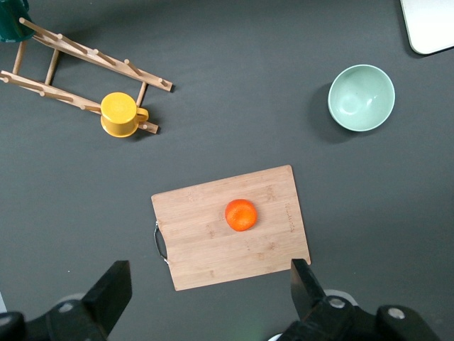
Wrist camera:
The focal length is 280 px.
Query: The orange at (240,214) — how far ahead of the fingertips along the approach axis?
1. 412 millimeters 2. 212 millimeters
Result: 1
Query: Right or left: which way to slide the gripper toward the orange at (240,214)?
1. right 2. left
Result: 1
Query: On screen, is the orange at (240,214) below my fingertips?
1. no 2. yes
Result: 1
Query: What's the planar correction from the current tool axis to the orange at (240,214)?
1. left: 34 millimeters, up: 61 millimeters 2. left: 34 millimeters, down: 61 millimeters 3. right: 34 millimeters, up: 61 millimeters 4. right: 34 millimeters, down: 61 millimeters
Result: 4
